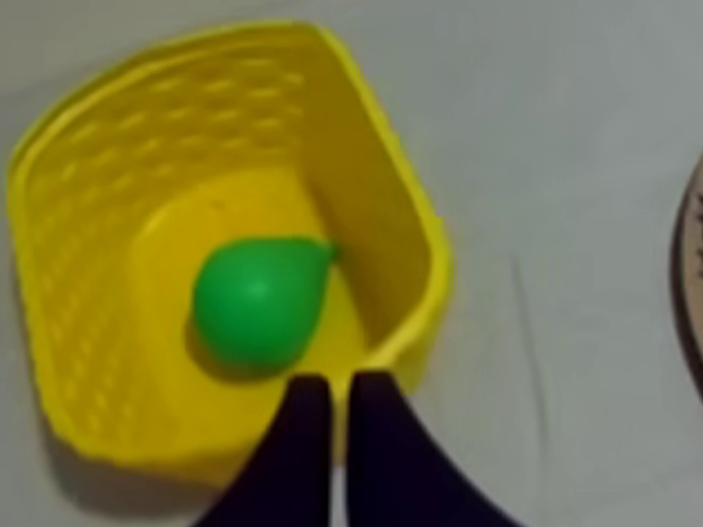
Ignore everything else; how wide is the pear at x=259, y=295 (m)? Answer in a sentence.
The pear at x=259, y=295 measures 0.068 m across.
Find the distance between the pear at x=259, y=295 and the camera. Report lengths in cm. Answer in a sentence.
Along the camera's viewing axis, the pear at x=259, y=295 is 44.1 cm out.
